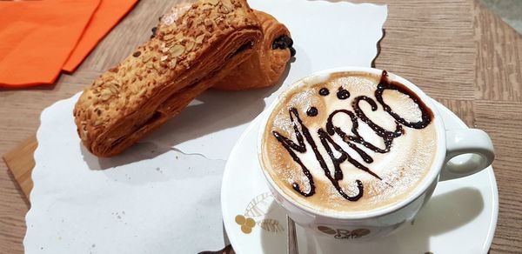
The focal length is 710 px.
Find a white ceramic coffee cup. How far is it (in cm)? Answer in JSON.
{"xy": [404, 206], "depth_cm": 33.4}
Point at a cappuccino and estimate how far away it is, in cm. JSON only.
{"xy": [348, 143], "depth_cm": 36.0}
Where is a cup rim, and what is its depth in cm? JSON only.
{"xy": [384, 209], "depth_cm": 33.3}
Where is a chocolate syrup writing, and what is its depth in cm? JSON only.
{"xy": [349, 138], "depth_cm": 36.2}
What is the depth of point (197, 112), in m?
0.513
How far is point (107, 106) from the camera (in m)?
0.477
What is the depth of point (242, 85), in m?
0.515
